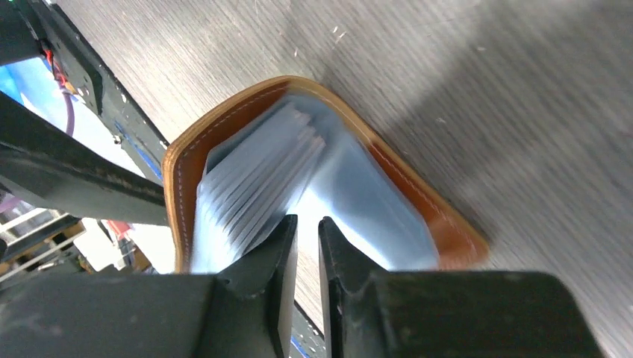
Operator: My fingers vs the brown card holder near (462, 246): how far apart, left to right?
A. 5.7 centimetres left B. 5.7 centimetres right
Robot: B
